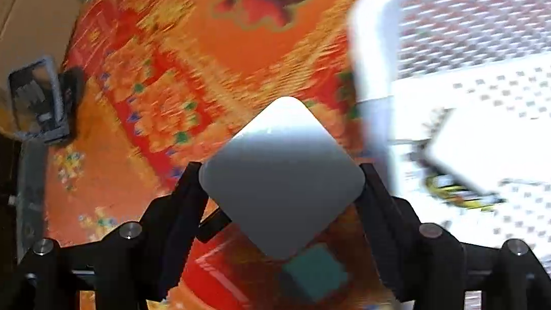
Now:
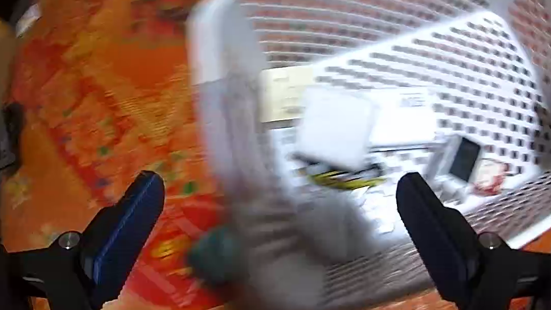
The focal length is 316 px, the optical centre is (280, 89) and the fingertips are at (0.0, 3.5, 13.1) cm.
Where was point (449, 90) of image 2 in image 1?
out of view
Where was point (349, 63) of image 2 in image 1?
[476, 82]
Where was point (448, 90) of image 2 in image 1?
out of view
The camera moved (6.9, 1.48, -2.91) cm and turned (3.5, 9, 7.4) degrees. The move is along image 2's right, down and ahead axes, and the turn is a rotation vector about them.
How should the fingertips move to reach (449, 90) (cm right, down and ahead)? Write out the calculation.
In image 1: out of view, so can't triangulate
Estimated depth ≈ 27.2 cm
Right of the camera ≈ 16.2 cm
Down from the camera ≈ 0.1 cm
From the fingertips = (right, down, depth) - fingertips = (16.2, 0.1, 27.2) - (0.0, 3.5, 13.1) = (16.2, -3.4, 14.1) cm
If I closed now, would that point be between the fingertips? no
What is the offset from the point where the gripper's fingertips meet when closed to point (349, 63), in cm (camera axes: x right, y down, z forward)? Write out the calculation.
In image 1: (476, 82)
Lens distortion: too large to triangulate
Estimated depth ≈ 30.7 cm
Right of the camera = (x - centre x) * depth / focal length = (349 - 280) * 30.7 / 316 = 6.7 cm
Down from the camera = (y - centre y) * depth / focal length = (63 - 89) * 30.7 / 316 = -2.5 cm
From the fingertips = (right, down, depth) - fingertips = (6.7, -2.5, 30.7) - (0.0, 3.5, 13.1) = (6.7, -6.0, 17.6) cm
If I closed now, would that point be between the fingertips? no
